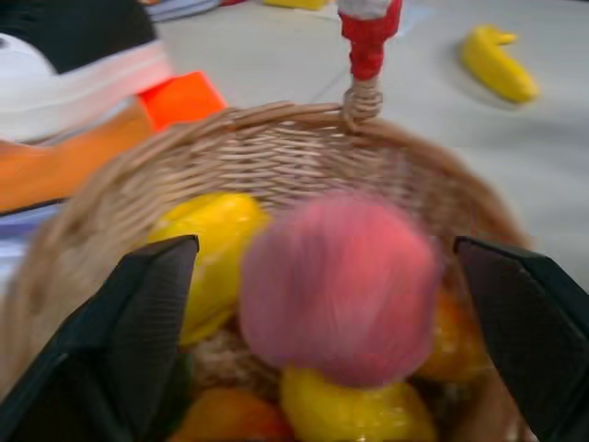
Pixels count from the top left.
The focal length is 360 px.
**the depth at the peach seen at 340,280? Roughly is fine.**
11cm

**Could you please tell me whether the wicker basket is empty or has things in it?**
The wicker basket has several fruit-like items in it.

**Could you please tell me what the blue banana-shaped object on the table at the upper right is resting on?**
It's yellow, not blue, and rests on the table.

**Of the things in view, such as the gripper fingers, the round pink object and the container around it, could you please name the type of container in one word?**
Basket

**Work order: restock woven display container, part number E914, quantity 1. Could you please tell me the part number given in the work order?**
Part number E914

